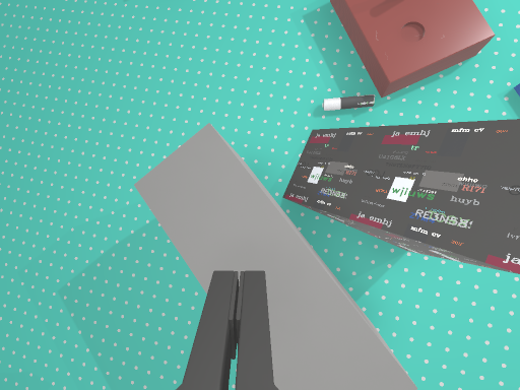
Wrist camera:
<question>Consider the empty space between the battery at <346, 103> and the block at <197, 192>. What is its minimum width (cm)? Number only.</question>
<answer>8.8</answer>
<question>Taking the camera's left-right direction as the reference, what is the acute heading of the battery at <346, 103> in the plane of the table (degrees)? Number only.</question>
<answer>2</answer>
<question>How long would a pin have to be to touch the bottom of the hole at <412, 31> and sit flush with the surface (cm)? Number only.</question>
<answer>0.3</answer>
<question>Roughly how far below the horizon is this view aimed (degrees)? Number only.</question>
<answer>78</answer>
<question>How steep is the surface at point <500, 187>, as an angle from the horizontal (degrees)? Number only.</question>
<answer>48</answer>
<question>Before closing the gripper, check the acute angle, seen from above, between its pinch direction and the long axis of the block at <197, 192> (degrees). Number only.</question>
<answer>52</answer>
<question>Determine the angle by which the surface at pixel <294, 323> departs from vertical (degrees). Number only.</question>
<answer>90</answer>
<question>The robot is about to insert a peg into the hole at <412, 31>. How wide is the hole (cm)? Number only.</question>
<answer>1.9</answer>
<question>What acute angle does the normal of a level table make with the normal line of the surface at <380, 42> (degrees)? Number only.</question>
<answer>0</answer>
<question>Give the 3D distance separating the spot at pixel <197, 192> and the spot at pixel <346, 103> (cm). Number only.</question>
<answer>16.4</answer>
